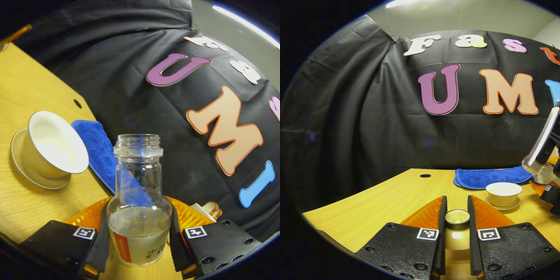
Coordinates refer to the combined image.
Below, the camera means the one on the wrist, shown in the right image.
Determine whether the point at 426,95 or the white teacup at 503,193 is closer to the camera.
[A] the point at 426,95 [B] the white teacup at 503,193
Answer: [B]
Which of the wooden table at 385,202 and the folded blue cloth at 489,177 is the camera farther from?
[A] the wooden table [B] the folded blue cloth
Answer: [B]
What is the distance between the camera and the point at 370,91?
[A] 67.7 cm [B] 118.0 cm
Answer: [A]
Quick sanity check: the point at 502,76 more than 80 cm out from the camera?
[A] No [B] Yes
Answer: [A]
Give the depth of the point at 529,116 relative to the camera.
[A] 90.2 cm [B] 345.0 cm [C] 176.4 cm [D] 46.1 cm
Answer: [D]
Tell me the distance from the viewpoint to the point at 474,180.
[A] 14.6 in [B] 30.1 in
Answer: [A]
